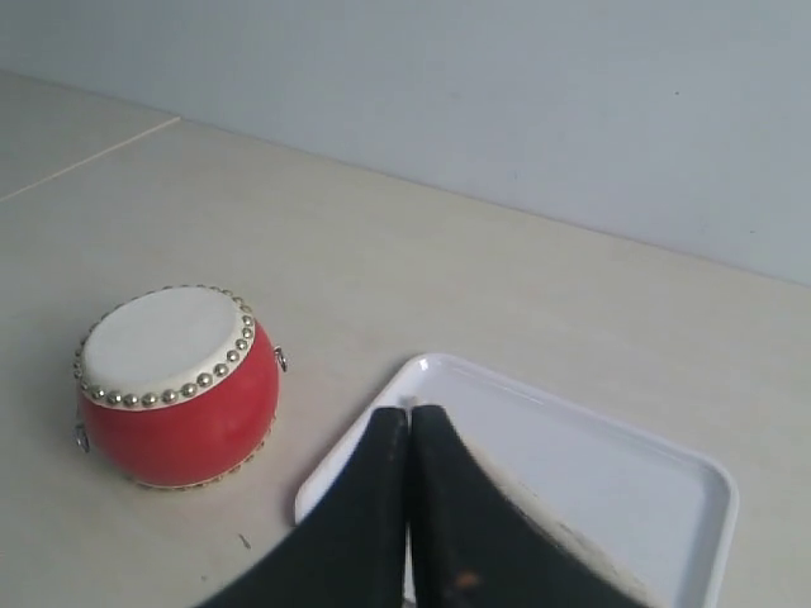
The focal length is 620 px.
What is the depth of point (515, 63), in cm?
64.1
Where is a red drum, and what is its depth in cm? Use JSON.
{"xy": [175, 373], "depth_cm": 40.7}
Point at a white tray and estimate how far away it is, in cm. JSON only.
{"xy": [649, 499], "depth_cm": 43.0}
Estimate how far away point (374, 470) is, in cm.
9.1
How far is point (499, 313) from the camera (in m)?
0.597
